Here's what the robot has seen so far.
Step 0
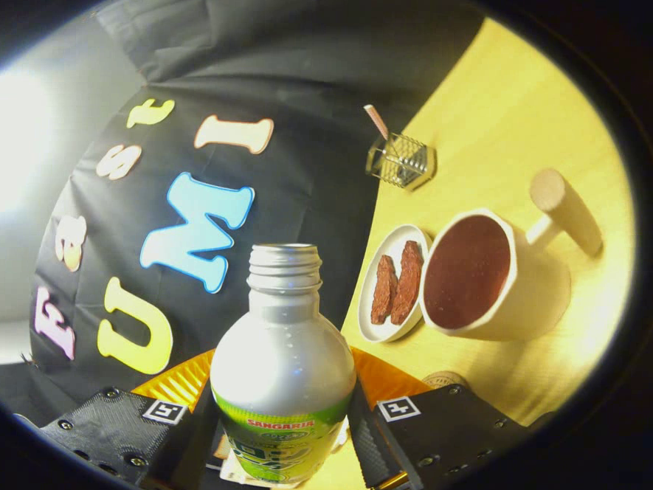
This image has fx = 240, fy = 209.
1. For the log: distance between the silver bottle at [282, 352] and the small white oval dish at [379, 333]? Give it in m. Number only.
0.263
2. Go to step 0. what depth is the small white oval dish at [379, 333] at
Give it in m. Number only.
0.309
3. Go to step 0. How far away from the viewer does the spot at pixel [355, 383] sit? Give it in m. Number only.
0.092
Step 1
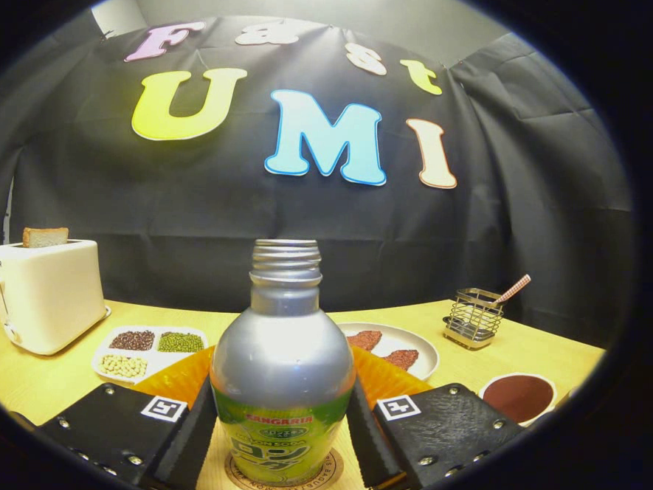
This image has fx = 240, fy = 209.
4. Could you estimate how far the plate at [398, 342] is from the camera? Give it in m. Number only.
0.352
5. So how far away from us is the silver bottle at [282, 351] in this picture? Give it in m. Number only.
0.080
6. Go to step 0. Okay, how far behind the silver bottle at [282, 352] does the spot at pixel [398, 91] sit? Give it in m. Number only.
0.553
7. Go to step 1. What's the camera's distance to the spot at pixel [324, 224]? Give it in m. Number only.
0.573
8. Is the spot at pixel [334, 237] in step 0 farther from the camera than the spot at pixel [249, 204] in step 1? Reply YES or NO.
YES
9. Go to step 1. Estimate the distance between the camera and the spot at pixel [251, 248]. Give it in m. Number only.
0.517
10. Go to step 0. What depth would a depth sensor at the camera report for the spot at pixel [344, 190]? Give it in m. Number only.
0.695
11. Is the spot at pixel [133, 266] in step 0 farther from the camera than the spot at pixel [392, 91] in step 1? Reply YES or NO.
NO
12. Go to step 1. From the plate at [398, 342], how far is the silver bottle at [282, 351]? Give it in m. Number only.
0.332
